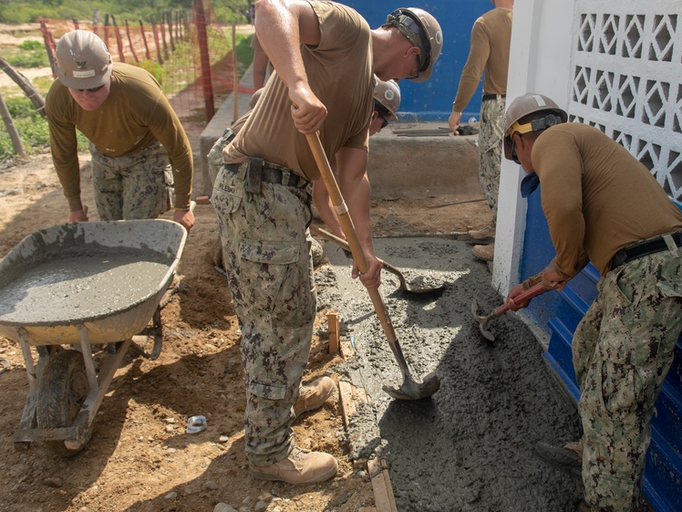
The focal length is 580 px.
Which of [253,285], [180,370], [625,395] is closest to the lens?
[625,395]

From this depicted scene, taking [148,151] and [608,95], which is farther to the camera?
[148,151]

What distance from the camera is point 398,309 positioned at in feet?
14.2

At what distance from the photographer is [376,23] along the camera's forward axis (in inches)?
332

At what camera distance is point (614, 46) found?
9.51ft

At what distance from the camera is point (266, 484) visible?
2831 mm

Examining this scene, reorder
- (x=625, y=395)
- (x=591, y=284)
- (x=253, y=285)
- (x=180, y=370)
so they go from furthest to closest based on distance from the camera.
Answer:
(x=180, y=370)
(x=591, y=284)
(x=253, y=285)
(x=625, y=395)

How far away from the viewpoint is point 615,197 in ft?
7.34

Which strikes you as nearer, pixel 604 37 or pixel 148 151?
pixel 604 37

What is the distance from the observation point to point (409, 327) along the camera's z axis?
410 cm

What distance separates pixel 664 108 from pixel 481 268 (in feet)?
8.72

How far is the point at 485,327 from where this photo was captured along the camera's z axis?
383 centimetres

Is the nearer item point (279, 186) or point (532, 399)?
point (279, 186)

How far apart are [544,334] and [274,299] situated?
2.09 meters

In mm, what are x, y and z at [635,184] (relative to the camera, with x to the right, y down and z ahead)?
(1167, -281, 2237)

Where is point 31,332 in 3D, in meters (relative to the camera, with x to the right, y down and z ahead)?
(-1.39, 0.35, 2.71)

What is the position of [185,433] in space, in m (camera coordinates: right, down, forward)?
(-0.85, 0.98, 3.23)

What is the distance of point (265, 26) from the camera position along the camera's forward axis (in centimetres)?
214

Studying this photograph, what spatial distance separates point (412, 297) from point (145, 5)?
53234mm

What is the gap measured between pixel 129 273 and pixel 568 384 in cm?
261

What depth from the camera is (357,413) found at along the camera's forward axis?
320 cm

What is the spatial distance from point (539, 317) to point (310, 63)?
2448 millimetres

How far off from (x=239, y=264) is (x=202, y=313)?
2.02 meters
